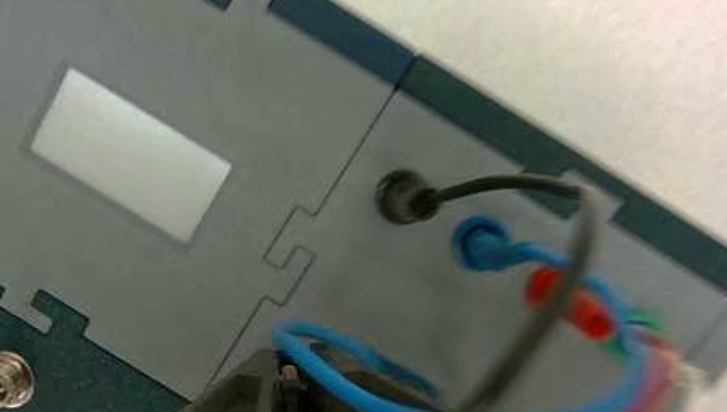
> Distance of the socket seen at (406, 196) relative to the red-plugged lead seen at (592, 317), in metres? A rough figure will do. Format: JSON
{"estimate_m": 0.06}
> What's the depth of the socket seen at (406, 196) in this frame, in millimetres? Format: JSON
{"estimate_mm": 179}
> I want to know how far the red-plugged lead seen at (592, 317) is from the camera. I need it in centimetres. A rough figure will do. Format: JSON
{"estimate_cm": 19}
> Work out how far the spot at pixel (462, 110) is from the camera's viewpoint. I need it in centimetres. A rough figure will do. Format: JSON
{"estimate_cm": 18}
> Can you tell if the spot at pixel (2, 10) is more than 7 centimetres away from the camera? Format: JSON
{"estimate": true}
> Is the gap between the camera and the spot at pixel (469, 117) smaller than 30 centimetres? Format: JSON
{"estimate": true}
